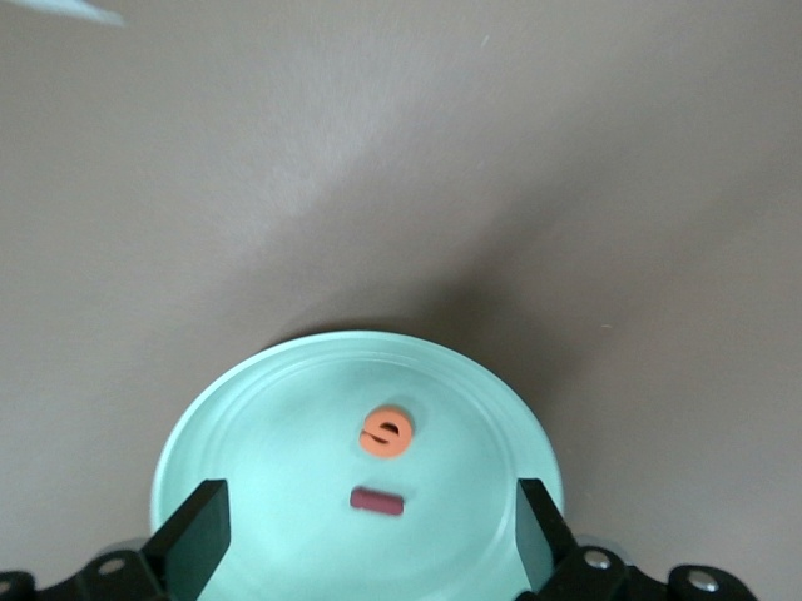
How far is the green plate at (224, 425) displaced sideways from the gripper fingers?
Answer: 7.7cm left.
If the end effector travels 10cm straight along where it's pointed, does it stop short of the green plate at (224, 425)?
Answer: No.
